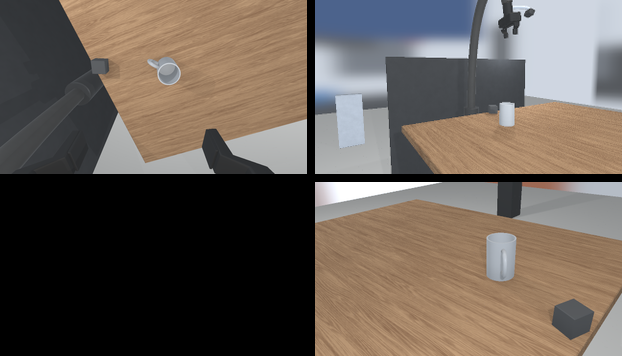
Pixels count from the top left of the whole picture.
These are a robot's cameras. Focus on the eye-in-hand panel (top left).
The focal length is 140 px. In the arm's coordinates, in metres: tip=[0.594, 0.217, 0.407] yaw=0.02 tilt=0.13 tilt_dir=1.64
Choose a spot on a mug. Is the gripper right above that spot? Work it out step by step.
Mug: at (167, 70)
Spot straight below the gripper: (150, 55)
Error right in the image ≈ 0.055 m
Error up in the image ≈ -0.050 m
Image right, in the arm's axes = (cos(yaw), sin(yaw)) = (cos(0.02), sin(0.02)) = (1.000, 0.020)
Image up, in the arm's axes = (-sin(yaw), cos(yaw)) = (-0.020, 1.000)
Move = error right × image right + error up × image up = 0.055 × (1.000, 0.020) + (-0.050) × (-0.020, 1.000) = (0.056, -0.049) m
Target = tip + move = (0.594, 0.217) + (0.056, -0.049) = (0.650, 0.168) m
Distance to move = √(0.056² + (-0.049)²) = 0.074 m
Lined up (within 0.02 m)? 0.074 ≥ 0.02, so no
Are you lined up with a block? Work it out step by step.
Block: at (100, 66)
Spot straight below the gripper: (150, 55)
Error right in the image ≈ -0.156 m
Error up in the image ≈ -0.023 m
Image right, in the arm's axes = (cos(yaw), sin(yaw)) = (cos(0.02), sin(0.02)) = (1.000, 0.020)
Image up, in the arm's axes = (-sin(yaw), cos(yaw)) = (-0.020, 1.000)
Move = error right × image right + error up × image up = -0.156 × (1.000, 0.020) + (-0.023) × (-0.020, 1.000) = (-0.156, -0.026) m
Target = tip + move = (0.594, 0.217) + (-0.156, -0.026) = (0.438, 0.191) m
Distance to move = √((-0.156)² + (-0.026)²) = 0.158 m
Lined up (within 0.02 m)? 0.158 ≥ 0.02, so no
